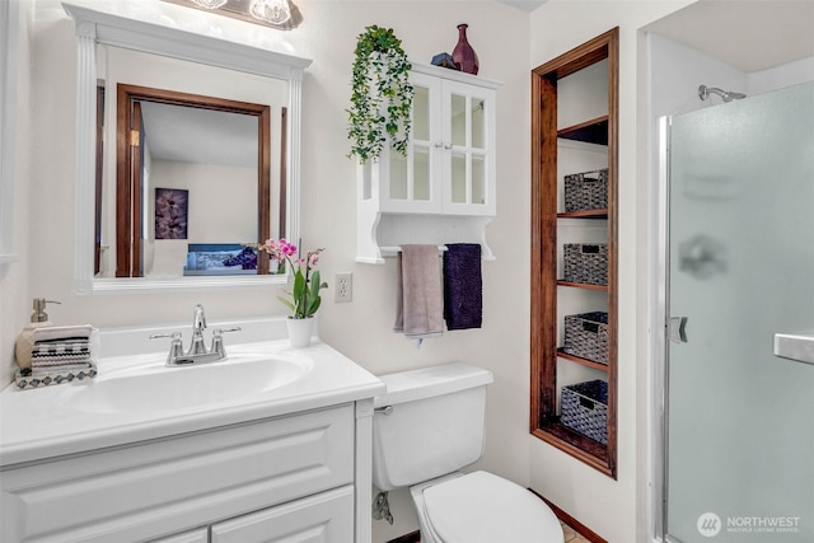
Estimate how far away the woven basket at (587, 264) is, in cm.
191.0
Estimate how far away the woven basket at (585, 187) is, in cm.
191.9
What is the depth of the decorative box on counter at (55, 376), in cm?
105.7
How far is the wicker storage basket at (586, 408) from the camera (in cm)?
194.7
